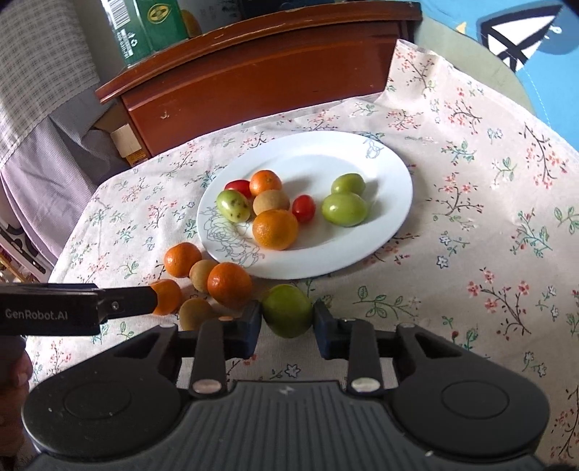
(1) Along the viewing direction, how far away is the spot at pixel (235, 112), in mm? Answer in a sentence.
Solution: The distance from the camera to the spot at pixel (235, 112) is 370 mm.
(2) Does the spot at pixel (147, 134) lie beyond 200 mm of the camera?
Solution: Yes.
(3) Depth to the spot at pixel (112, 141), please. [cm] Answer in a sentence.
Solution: From where the picture was taken, the spot at pixel (112, 141) is about 50.4 cm away.
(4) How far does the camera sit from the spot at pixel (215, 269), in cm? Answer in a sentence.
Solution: The z-distance from the camera to the spot at pixel (215, 269) is 18.2 cm.
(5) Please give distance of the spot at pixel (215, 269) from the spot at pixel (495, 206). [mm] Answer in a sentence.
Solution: Going straight from the spot at pixel (215, 269) to the spot at pixel (495, 206) covers 248 mm.
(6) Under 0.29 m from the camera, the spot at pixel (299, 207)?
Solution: Yes.
